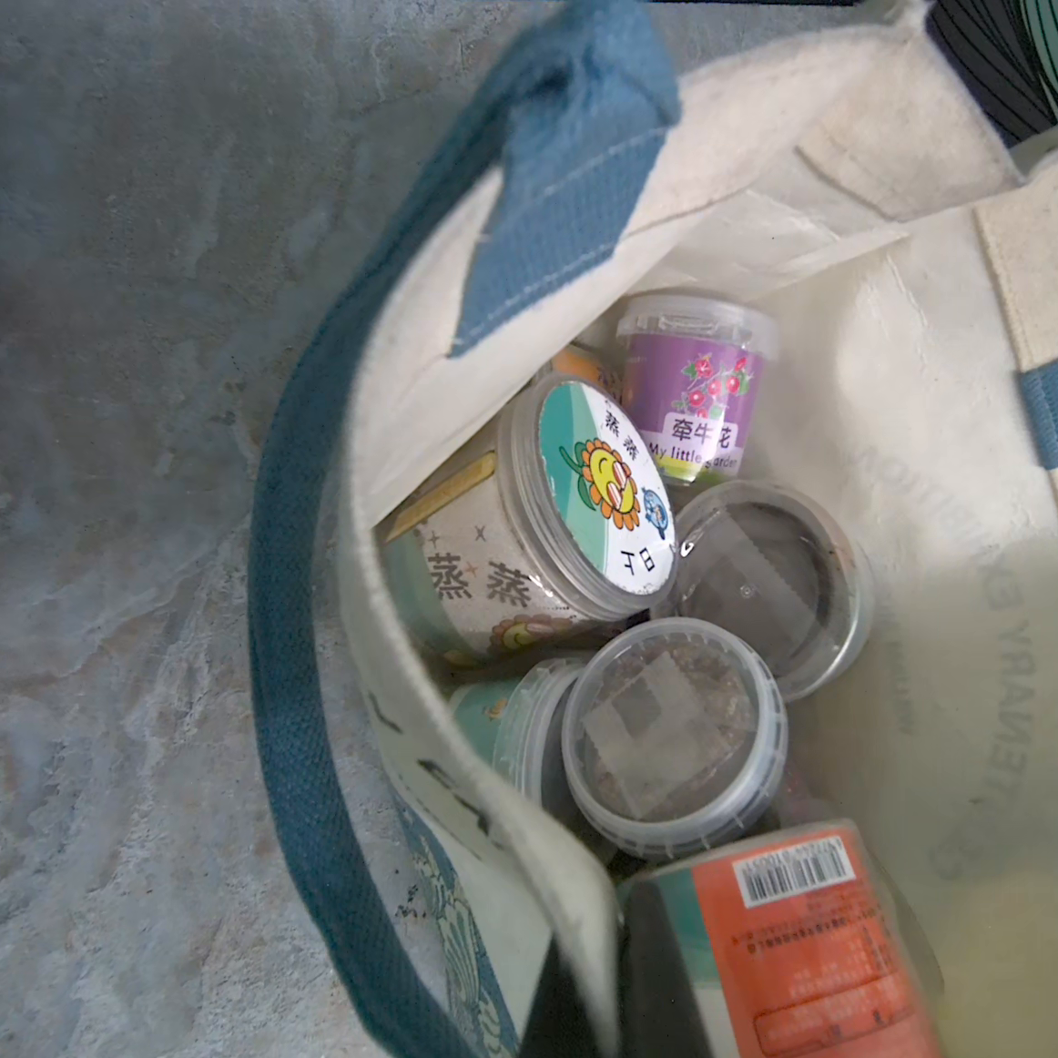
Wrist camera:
The sunflower-sticker lid — real length, in inches?
3.0 inches
Straight-line distance, the purple-labelled jar at <698, 347> to the sunflower-sticker lid at <607, 483>, in inches?
2.7 inches
